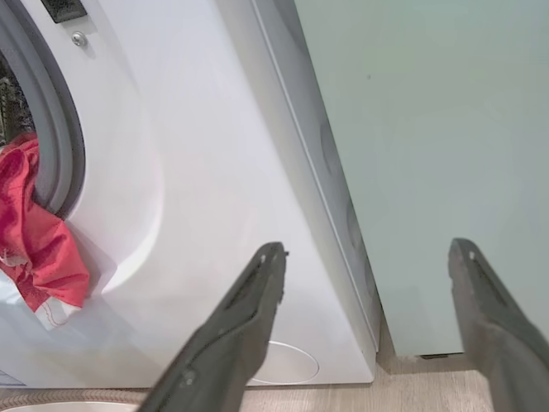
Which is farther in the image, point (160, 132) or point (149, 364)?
point (149, 364)

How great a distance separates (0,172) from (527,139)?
1.325 ft

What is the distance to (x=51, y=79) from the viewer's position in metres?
0.305

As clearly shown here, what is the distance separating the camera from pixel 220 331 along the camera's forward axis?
80 mm

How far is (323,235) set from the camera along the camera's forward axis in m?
0.338

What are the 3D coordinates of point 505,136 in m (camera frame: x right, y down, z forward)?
(0.147, -0.044, 0.235)

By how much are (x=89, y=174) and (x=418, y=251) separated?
0.274 meters

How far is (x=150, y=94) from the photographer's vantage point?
0.880ft

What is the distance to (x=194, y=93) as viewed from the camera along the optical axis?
260mm

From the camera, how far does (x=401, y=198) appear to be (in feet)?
0.942

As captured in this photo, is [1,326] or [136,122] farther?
[1,326]

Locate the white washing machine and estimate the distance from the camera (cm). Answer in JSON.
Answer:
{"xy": [182, 138], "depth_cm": 28.6}

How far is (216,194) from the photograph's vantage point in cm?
31.6

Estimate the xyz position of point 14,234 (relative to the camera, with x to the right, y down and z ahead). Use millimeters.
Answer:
(-204, 22, 368)

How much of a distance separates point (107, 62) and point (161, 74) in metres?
0.049

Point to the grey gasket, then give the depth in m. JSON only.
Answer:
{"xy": [51, 130], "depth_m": 0.332}

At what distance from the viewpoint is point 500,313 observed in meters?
0.072

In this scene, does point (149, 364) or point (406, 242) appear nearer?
point (406, 242)

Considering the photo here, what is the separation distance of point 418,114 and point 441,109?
0.57 inches
